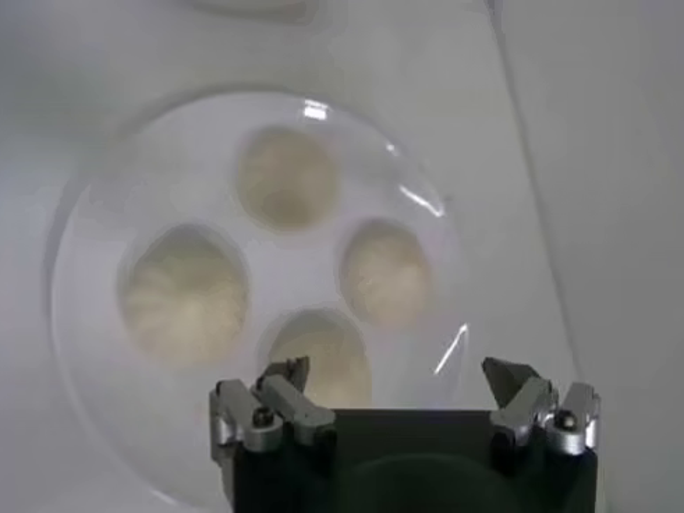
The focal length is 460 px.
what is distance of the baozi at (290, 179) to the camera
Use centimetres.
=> 37.4 centimeters.
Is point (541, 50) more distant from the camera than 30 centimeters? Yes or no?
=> Yes.
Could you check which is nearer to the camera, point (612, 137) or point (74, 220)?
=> Point (74, 220).
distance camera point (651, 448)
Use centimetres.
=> 43.2 centimeters.
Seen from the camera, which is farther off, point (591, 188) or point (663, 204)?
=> Point (591, 188).
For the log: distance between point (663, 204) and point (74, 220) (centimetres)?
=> 46.8 centimeters.
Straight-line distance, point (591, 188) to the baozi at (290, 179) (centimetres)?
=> 31.3 centimeters.
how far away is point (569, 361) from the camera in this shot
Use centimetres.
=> 45.4 centimeters.
